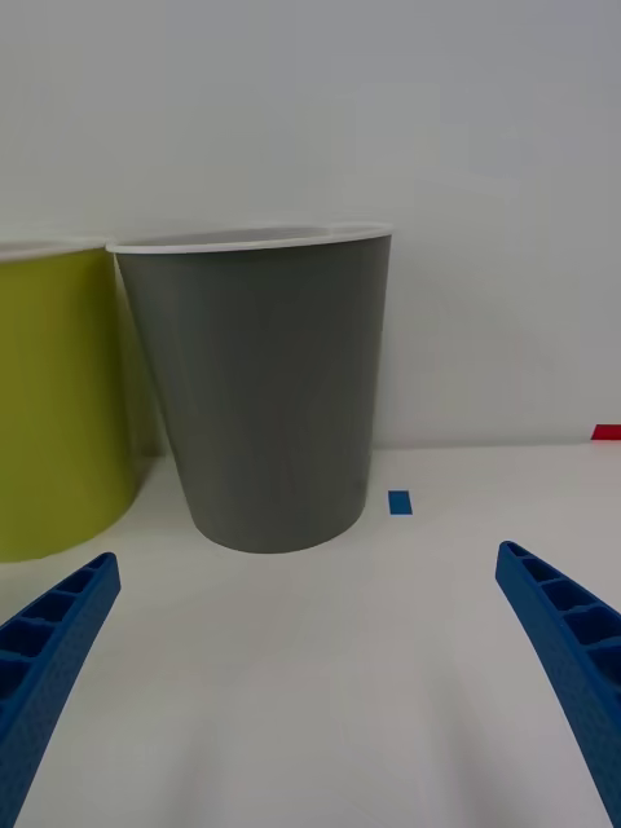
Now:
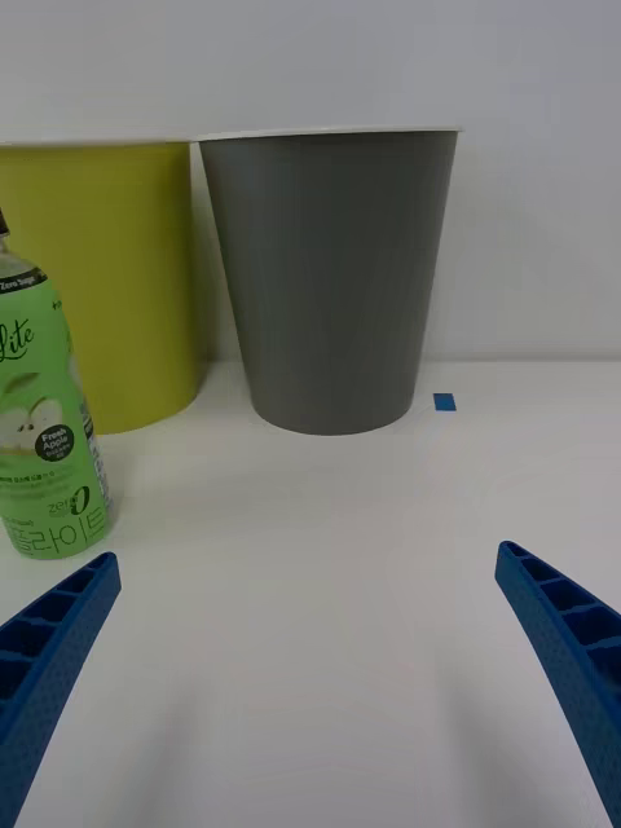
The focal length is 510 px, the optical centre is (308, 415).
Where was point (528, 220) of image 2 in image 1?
[476, 305]
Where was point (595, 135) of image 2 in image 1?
[535, 223]
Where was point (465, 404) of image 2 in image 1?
[420, 500]
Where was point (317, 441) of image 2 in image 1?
[262, 559]
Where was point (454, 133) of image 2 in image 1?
[388, 238]
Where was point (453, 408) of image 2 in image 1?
[409, 511]
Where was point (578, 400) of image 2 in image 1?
[540, 491]
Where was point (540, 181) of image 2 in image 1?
[484, 268]
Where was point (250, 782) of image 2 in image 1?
out of view
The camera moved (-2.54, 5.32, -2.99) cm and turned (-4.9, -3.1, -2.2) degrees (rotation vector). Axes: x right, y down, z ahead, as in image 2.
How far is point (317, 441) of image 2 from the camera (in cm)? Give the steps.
Match in image 1: (262, 559)
Lens distortion: small
Without the rotation = (262, 559) rotated by (4.9, 3.1, 2.2) degrees = (286, 511)
Shift in y = 511 - 441 = 70 px
Pixels from centre = 511 - 415 = 96 px
Depth = (focal length * move down - pixels from centre * move ahead) / shift = (510 * 5.32 - 96 * (-2.99)) / 70 = (2713.2 - (-287.04)) / 70 = 3000.24 / 70 = 42.9 cm
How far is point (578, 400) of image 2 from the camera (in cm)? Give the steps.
Match in image 1: (540, 491)
Lens distortion: small
Without the rotation = (540, 491) rotated by (4.9, 3.1, 2.2) degrees = (569, 458)
Shift in y = 458 - 400 = 58 px
Pixels from centre = 458 - 415 = 43 px
Depth = (focal length * move down - pixels from centre * move ahead) / shift = (510 * 5.32 - 43 * (-2.99)) / 58 = (2713.2 - (-128.57)) / 58 = 2841.77 / 58 = 49.0 cm
